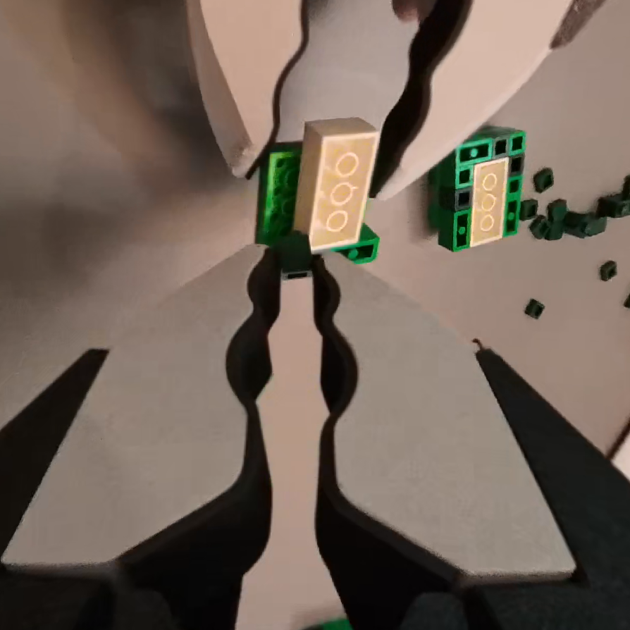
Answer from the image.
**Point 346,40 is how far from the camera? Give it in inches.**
7.2 in

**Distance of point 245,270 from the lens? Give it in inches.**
4.5 in

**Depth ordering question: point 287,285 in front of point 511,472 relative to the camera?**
no

